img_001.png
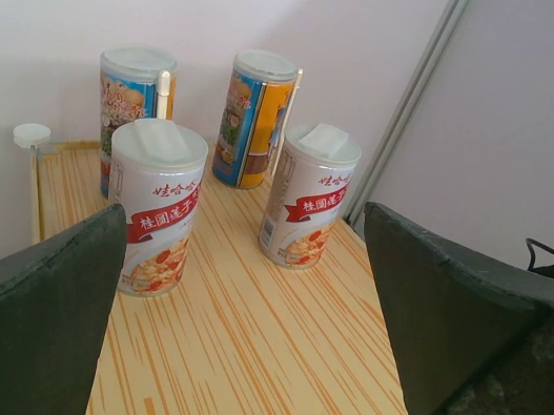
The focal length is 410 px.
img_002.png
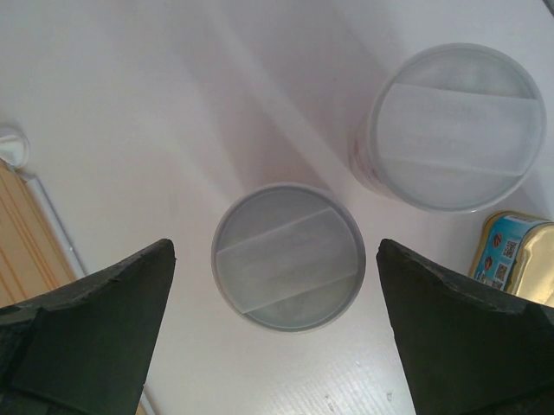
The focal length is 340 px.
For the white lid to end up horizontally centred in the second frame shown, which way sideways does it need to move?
left

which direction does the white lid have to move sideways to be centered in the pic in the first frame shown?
right

